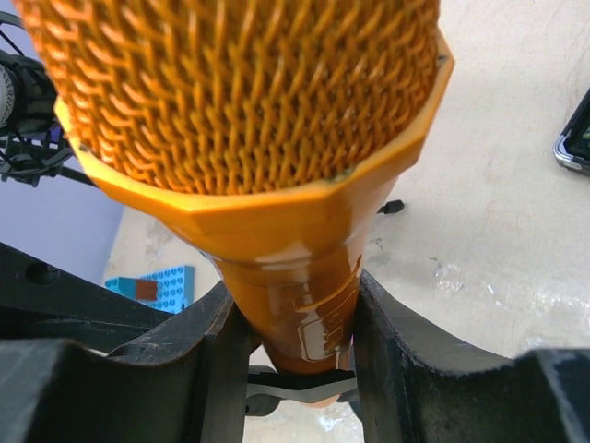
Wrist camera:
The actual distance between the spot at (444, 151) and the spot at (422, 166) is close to 28 mm.
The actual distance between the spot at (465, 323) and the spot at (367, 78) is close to 376 mm.
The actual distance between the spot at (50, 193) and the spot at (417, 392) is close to 833 mm.
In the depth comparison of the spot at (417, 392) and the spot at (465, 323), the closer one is the spot at (417, 392).
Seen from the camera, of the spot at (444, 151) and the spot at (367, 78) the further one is the spot at (444, 151).
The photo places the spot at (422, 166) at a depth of 440 mm.
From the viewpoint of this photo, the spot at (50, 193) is 746 mm away.
